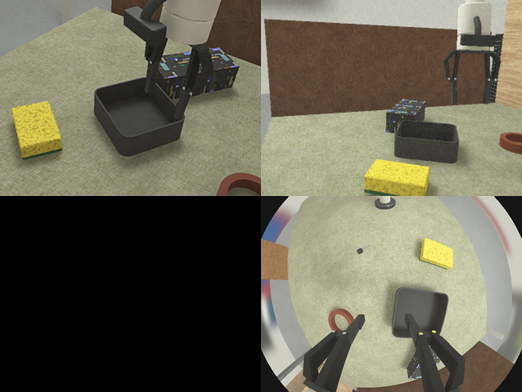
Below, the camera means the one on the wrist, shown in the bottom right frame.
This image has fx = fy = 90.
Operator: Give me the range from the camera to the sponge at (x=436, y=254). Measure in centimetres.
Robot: Depth: 22.7 centimetres.
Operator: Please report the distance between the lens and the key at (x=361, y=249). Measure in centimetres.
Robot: That's 25.6 centimetres.
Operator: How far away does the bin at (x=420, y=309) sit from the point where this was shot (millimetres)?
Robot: Somewhere near 271 millimetres.
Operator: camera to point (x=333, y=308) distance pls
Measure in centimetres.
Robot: Depth: 27.3 centimetres.
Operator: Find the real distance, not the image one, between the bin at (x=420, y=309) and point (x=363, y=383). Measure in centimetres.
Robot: Around 54.8 centimetres, point to point.
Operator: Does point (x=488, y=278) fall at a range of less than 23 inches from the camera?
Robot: No
